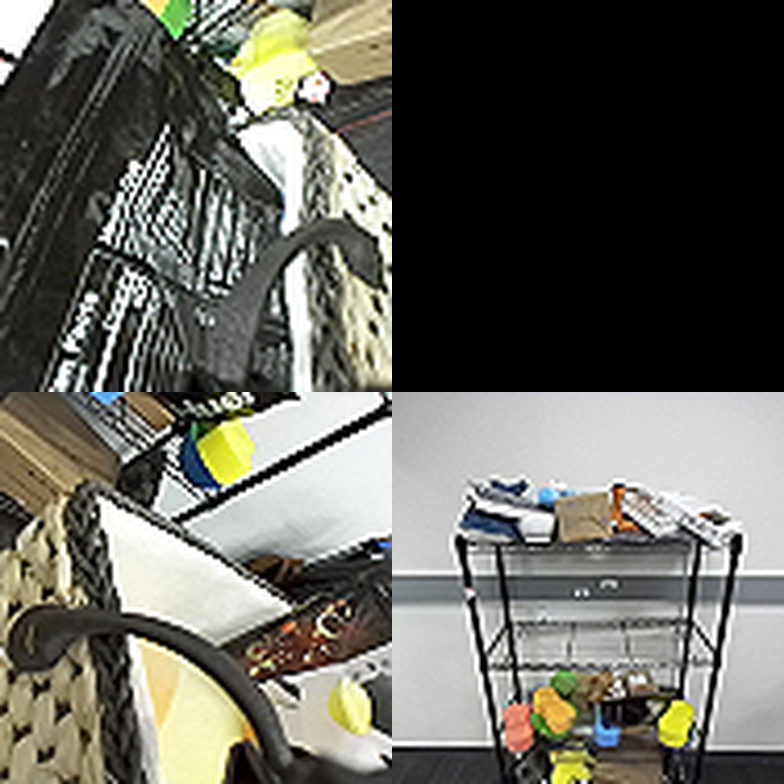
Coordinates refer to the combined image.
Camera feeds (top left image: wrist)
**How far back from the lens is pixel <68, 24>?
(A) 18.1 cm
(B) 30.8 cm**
A

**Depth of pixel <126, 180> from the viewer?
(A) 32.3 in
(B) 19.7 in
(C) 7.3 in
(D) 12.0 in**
C

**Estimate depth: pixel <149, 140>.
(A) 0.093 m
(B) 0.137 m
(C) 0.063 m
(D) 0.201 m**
D

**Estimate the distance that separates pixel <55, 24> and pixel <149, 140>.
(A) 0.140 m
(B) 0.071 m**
B

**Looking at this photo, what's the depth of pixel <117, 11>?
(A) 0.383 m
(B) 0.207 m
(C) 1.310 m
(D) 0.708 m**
B

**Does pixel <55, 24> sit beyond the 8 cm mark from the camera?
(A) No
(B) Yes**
B

